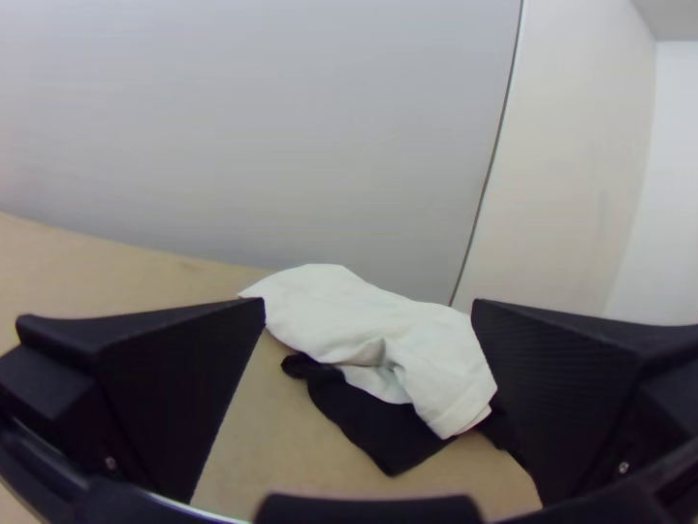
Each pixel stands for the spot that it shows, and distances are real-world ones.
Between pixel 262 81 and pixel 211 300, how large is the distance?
37.8 centimetres

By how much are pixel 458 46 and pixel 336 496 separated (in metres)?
0.787

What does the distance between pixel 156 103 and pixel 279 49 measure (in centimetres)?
24.1

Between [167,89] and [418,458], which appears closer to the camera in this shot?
[418,458]

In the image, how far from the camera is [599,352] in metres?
0.048

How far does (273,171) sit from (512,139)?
1.799ft

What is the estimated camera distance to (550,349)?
64mm

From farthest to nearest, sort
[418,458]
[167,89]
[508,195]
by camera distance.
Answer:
[508,195] > [167,89] > [418,458]

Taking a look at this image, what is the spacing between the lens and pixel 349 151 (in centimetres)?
60.9

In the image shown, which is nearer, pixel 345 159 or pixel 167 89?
pixel 167 89

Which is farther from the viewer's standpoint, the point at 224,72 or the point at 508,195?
the point at 508,195

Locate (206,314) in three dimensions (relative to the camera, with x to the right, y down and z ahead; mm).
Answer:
(-34, 13, 74)

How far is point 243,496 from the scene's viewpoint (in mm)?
172

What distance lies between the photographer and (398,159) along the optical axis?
64.6 centimetres

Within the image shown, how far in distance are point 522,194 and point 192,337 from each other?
85.5 centimetres

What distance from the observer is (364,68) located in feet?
1.820

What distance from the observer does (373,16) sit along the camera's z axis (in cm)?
51.7

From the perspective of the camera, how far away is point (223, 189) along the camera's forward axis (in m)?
0.558

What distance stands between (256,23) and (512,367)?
2.049 feet

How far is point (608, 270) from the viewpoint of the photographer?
1092mm

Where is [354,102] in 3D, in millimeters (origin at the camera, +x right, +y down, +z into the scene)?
(7, -298, 575)

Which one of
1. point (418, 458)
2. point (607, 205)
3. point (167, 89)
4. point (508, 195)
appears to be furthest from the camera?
point (607, 205)

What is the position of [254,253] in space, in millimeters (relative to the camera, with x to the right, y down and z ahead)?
(-180, -13, 618)
